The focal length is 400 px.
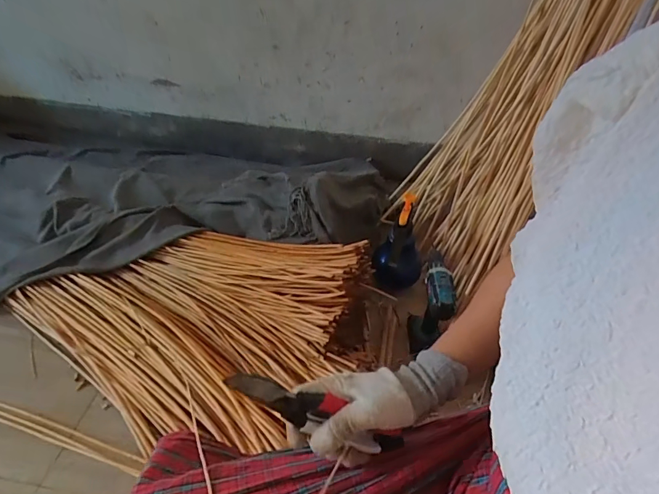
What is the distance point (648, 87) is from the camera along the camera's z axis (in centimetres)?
21.4

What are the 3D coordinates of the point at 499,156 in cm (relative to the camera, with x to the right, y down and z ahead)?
(45.1, -24.0, 105.3)

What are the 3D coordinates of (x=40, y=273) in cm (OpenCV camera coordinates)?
(-68.5, 6.3, 93.7)

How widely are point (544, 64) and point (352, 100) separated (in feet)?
1.726

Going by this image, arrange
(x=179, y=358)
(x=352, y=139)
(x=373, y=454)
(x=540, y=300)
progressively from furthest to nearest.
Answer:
(x=352, y=139) → (x=179, y=358) → (x=373, y=454) → (x=540, y=300)

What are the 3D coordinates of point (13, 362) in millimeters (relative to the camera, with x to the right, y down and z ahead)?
(-697, 255, 874)

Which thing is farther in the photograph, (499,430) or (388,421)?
(388,421)

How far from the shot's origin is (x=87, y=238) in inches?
39.07

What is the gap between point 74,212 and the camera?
1085mm

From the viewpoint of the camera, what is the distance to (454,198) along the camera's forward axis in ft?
3.752

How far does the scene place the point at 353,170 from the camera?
138.4cm

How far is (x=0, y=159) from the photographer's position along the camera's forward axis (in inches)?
51.81

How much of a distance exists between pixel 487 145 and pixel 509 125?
0.073 metres

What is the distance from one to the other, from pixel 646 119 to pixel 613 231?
6.2 centimetres

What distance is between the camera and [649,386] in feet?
0.592

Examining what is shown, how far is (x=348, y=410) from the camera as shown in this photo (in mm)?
361

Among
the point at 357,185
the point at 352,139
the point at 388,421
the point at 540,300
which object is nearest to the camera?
the point at 540,300

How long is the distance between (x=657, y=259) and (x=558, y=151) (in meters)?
0.110

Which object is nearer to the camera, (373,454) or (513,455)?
(513,455)

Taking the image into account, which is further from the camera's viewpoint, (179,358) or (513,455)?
(179,358)

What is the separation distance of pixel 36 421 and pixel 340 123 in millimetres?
1116

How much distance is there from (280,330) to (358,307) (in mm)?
193

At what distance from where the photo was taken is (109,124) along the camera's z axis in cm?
144.7
